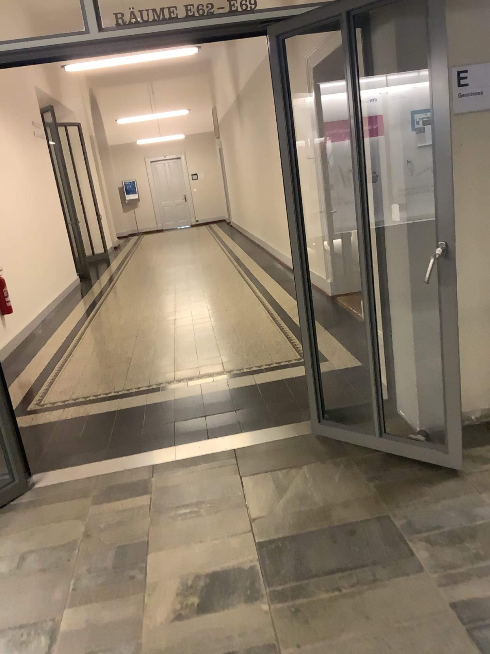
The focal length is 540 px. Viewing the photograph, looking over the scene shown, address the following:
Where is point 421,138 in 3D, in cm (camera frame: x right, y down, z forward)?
(84, -86, 256)

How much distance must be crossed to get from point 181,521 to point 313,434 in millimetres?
929

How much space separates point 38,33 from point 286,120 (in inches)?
48.5

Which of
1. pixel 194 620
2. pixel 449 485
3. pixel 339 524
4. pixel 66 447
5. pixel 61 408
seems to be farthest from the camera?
pixel 61 408

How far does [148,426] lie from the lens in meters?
3.47

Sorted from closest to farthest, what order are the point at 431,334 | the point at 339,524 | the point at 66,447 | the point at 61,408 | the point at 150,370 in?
the point at 339,524 → the point at 431,334 → the point at 66,447 → the point at 61,408 → the point at 150,370

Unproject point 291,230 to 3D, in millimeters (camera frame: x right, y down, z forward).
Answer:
(244, -464, 2814)

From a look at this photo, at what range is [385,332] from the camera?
3.08 m

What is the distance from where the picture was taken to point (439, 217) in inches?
88.5

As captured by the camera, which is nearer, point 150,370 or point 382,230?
point 382,230

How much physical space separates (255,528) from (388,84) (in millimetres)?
2168

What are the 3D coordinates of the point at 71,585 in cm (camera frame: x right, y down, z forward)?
(-69, 105, 217)

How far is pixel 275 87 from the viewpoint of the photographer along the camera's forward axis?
2.61m

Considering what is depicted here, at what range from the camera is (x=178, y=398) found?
12.6ft

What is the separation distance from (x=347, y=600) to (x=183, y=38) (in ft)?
8.12

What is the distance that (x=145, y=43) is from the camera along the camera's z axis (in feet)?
8.44

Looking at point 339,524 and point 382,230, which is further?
point 382,230

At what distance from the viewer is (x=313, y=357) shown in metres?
3.15

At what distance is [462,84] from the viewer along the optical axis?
256cm

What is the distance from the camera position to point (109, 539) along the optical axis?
2.41 meters

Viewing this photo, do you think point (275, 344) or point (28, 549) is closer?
point (28, 549)

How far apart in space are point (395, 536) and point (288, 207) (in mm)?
1618

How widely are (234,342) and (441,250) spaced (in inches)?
108
